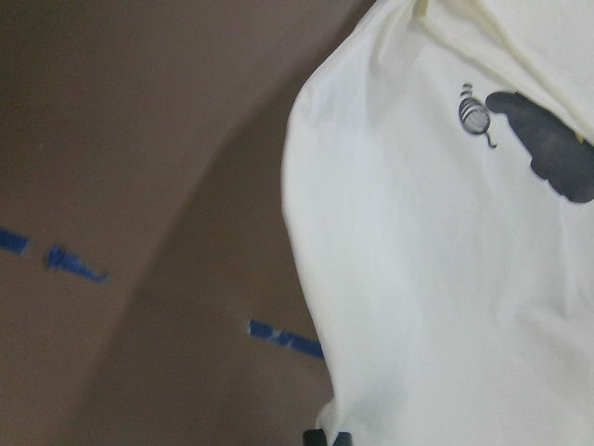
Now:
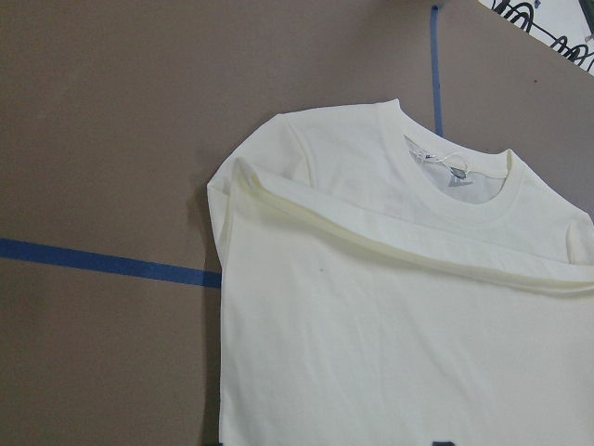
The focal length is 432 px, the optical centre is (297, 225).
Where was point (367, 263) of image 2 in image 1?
out of view
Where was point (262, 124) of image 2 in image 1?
out of view
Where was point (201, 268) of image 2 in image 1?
out of view
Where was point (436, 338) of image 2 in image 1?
out of view
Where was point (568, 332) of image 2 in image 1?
out of view
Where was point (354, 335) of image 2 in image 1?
out of view
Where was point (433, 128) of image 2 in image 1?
out of view
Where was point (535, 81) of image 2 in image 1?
out of view
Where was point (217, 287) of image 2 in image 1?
out of view
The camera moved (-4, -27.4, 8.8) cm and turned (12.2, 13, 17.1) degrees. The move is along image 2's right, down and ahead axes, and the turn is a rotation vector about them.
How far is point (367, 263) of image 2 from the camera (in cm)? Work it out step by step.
Same point in image 1: out of view, so can't triangulate
Estimated depth: about 34.5 cm
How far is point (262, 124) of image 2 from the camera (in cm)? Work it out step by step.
Same point in image 1: out of view, so can't triangulate
Estimated depth: about 33.0 cm
